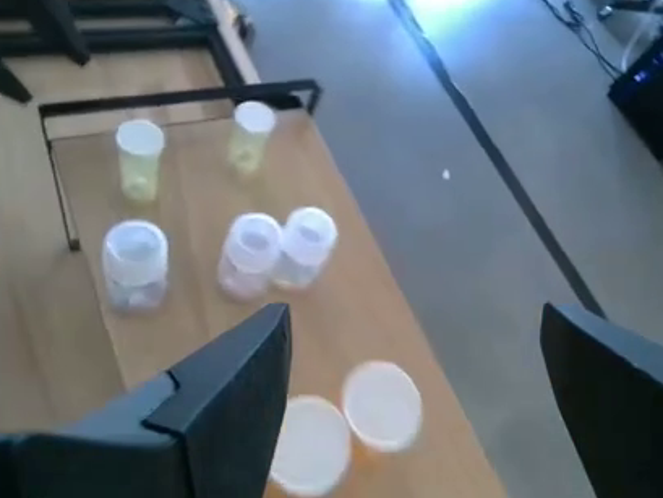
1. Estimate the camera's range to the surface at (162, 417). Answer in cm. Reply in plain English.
Along the camera's viewing axis, the surface at (162, 417) is 6.3 cm out.
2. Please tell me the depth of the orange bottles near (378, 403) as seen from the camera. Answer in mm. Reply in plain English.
In this image, the depth of the orange bottles near (378, 403) is roughly 281 mm.
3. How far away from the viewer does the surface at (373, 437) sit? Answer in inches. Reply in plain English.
The surface at (373, 437) has a depth from the camera of 10.7 in.
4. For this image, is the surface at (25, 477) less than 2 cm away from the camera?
No
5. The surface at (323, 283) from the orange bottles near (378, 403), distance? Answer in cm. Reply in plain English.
The distance from the surface at (323, 283) to the orange bottles near (378, 403) is 12.4 cm.
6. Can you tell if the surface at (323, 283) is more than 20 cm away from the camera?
Yes
